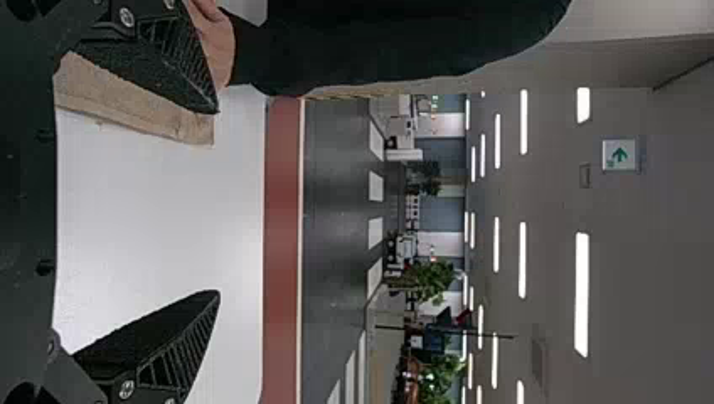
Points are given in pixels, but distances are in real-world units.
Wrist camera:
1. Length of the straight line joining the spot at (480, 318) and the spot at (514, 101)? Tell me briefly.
Around 6.47 m, point to point.
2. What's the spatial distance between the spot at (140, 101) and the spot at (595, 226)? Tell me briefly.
Straight line: 4.07 m.
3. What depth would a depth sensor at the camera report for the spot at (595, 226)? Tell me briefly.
Looks like 3.56 m.
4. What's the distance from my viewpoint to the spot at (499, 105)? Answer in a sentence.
It's about 8.50 m away.
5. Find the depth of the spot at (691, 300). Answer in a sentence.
The spot at (691, 300) sits about 2.26 m away.
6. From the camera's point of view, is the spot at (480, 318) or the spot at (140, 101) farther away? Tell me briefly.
the spot at (480, 318)
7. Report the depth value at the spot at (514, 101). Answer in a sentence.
It's 7.19 m away.
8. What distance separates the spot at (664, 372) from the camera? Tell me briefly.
About 2.51 m.
